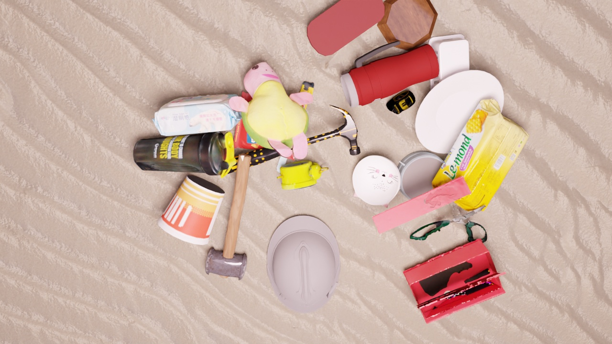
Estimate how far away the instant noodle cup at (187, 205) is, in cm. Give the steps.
Edge pixels: (206, 180), (179, 239)
Physical size parallel to the image plane ≈ 14.8 cm
Size in the image = √((206 - 179)² + (239 - 180)²) = 65 px
Focal length ≈ 440 px
Distance from the camera = focal length · physical size / size in the image = 440 · 14.8 / 65 = 100.2 cm
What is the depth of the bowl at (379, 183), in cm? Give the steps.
Edge pixels: (376, 155), (376, 205)
Physical size parallel to the image plane ≈ 11.7 cm
Size in the image = 205 - 155 = 50 px
Distance from the camera = focal length · physical size / size in the image = 440 · 11.7 / 50 = 103.0 cm
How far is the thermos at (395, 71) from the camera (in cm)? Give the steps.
Edge pixels: (343, 91), (437, 56)
Physical size parallel to the image plane ≈ 21.7 cm
Size in the image = √((437 - 343)² + (91 - 56)²) = 100 px
Distance from the camera = focal length · physical size / size in the image = 440 · 21.7 / 100 = 95.5 cm
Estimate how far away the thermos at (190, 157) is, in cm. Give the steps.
Edge pixels: (133, 154), (234, 154)
Physical size parallel to the image plane ≈ 22.0 cm
Size in the image = 234 - 133 = 101 px
Distance from the camera = focal length · physical size / size in the image = 440 · 22.0 / 101 = 95.8 cm
